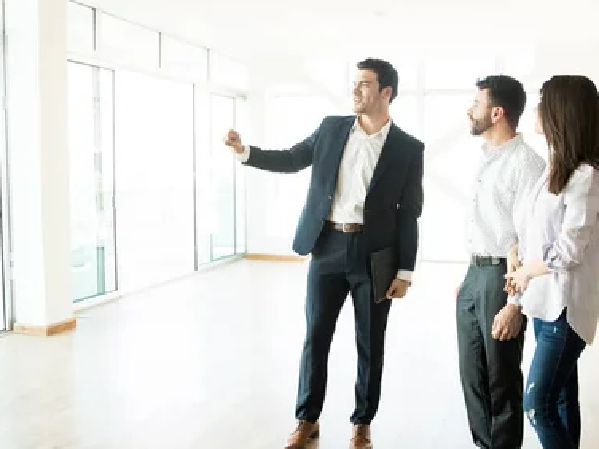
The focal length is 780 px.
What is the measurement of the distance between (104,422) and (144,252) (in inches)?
172

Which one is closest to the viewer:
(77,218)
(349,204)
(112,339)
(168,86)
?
(349,204)

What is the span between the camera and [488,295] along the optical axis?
2713mm

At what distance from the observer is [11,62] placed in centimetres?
571

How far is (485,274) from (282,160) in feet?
3.62

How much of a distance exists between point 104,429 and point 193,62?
5953mm

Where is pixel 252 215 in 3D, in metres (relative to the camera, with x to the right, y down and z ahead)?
(-0.63, -0.12, 10.52)

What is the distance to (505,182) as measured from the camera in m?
2.70

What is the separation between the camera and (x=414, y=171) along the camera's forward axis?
3.35 m

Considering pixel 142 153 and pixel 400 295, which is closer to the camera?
pixel 400 295

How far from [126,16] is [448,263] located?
503cm

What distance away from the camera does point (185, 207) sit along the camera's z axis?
29.3 ft

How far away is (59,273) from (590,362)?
12.6ft

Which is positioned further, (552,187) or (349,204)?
(349,204)

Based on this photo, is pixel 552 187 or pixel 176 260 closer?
pixel 552 187

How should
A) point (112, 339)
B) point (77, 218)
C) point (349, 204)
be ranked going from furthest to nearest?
point (77, 218), point (112, 339), point (349, 204)

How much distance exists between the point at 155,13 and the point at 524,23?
3.46 m

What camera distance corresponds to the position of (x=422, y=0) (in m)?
6.43

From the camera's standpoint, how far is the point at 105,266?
7286 mm

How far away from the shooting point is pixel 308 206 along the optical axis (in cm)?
338

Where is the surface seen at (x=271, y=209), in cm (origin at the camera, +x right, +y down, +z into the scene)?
(-37, -20, 1048)

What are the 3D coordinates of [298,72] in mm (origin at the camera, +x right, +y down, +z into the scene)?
(-8, -1971, 10136)

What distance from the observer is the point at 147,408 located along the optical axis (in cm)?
404
